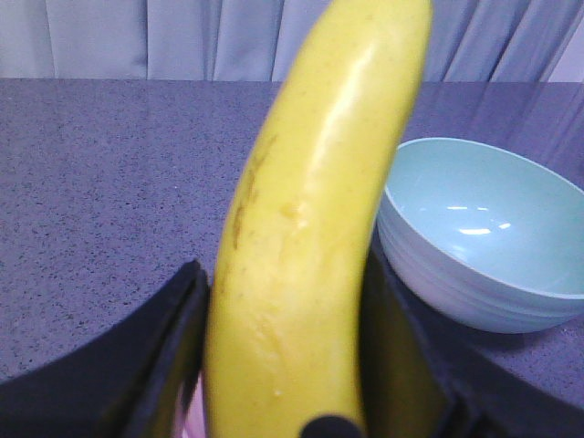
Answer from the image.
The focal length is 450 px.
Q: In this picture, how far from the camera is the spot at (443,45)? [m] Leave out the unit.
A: 0.802
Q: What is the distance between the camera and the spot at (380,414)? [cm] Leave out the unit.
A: 9.5
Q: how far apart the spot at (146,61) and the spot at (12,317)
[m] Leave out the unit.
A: 0.414
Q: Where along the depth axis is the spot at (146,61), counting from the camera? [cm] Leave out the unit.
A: 62.3
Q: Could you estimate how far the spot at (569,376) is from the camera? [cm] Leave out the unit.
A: 35.8
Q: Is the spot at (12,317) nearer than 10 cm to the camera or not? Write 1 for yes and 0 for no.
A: 0
